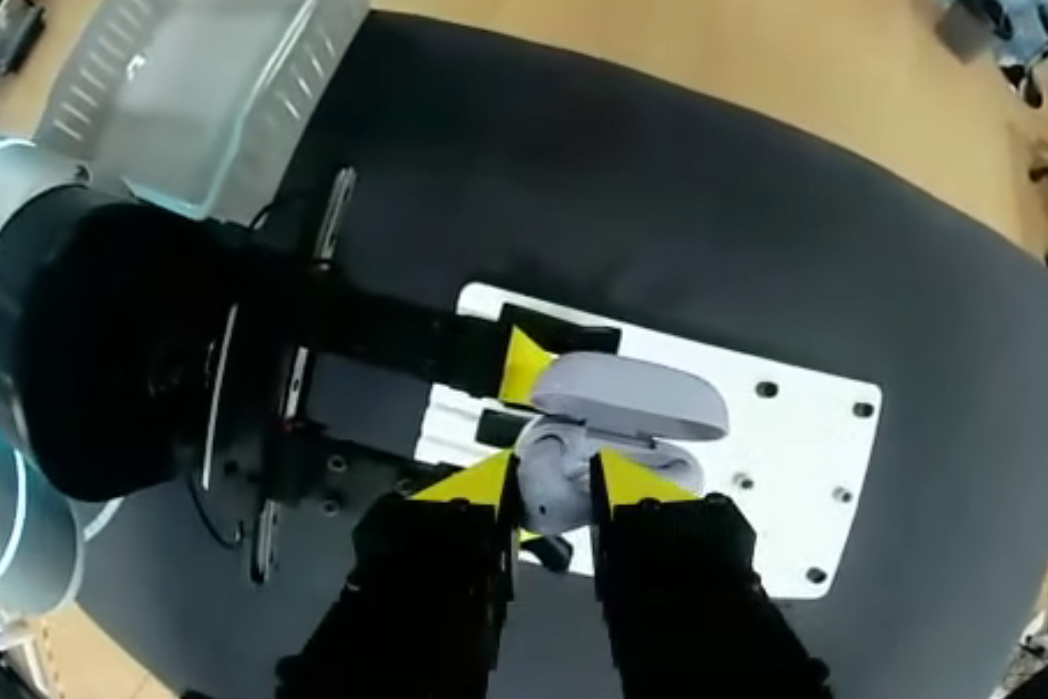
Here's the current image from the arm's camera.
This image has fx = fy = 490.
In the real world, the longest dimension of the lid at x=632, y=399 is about 45 mm.
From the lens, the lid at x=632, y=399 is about 109 mm away.
